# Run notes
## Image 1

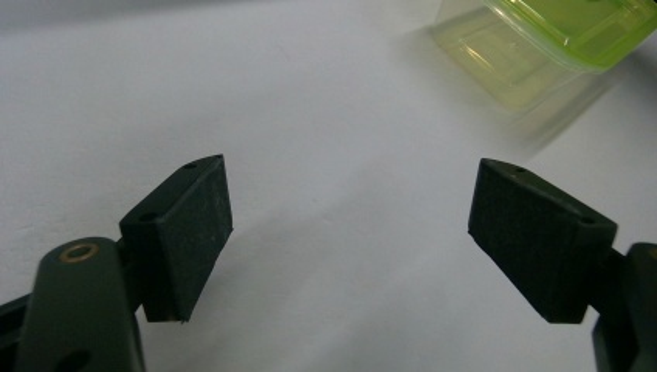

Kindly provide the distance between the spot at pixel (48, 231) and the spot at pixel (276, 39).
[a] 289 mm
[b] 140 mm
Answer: b
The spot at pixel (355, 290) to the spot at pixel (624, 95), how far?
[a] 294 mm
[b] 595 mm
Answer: a
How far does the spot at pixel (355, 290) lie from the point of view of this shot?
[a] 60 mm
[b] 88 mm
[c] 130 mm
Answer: c
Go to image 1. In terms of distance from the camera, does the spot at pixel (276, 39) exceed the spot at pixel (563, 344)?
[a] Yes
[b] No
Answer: a
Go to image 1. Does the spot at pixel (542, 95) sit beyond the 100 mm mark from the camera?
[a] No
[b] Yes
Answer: b
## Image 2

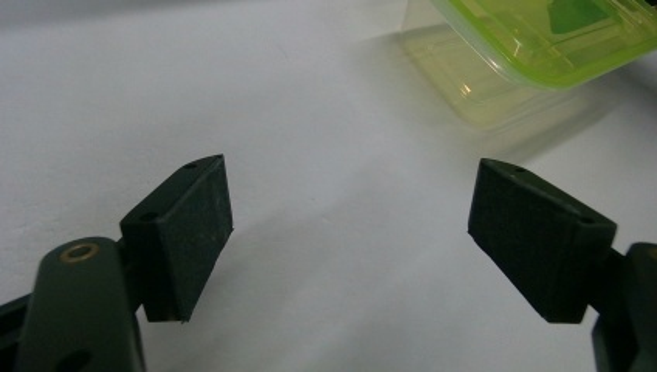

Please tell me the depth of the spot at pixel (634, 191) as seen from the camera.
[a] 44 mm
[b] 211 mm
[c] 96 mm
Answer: b
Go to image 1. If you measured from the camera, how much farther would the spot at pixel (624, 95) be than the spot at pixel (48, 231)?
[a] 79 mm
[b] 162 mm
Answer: b
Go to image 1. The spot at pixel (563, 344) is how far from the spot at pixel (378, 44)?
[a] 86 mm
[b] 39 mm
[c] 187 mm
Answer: c
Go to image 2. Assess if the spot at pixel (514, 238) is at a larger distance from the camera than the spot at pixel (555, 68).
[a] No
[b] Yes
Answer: a
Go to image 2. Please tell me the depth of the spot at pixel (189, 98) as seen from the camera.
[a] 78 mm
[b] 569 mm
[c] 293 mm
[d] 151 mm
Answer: d
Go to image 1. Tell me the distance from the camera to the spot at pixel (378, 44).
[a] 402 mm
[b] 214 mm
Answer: b
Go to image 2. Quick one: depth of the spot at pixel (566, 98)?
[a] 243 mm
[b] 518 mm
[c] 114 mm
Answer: a
